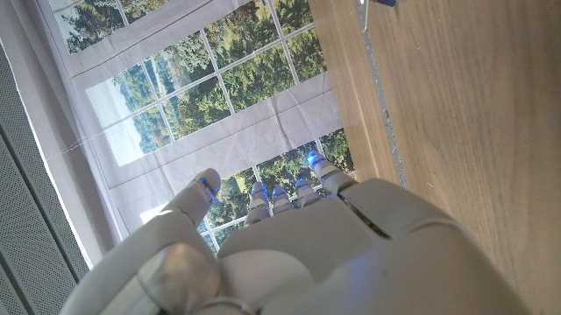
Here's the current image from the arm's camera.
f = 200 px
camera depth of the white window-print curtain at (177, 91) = 57.3 centimeters
